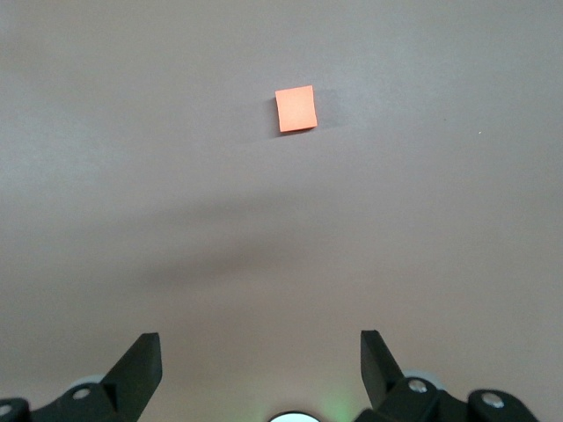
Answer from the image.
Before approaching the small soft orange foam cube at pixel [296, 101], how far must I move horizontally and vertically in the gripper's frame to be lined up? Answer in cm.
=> right 3.4 centimetres, up 19.1 centimetres
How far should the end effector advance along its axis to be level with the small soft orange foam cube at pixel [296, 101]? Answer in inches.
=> 15.9 inches
